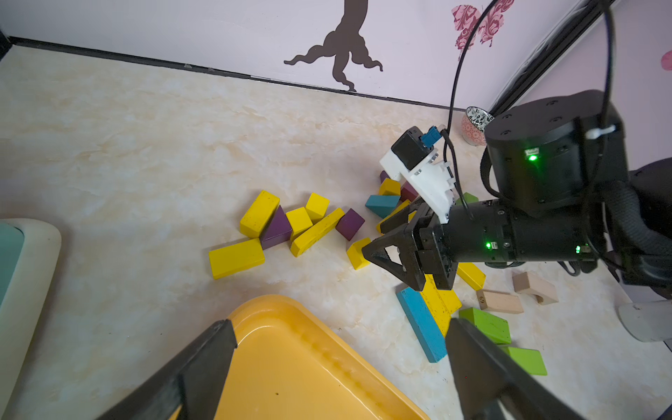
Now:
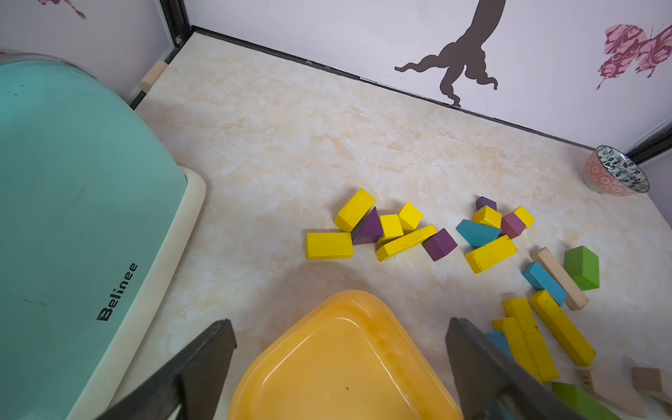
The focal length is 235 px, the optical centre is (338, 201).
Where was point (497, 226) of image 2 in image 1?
[398, 193]
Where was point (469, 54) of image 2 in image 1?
[350, 41]
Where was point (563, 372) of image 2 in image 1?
[465, 300]
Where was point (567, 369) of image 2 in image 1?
[468, 296]
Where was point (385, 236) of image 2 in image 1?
[295, 231]
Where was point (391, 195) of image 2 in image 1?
[299, 189]
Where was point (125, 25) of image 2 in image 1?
out of view
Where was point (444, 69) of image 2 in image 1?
[332, 58]
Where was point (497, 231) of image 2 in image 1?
[397, 198]
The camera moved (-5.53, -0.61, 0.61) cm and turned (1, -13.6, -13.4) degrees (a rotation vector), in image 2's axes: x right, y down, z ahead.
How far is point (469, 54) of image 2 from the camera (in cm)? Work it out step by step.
Same point in image 1: (350, 41)
Lens distortion: small, but non-square pixels can throw off triangulation
Depth by eye ≈ 51.0 cm
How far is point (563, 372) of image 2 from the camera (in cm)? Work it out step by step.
Same point in image 1: (465, 300)
Lens distortion: small, but non-square pixels can throw off triangulation
Depth by eye ≈ 31.8 cm
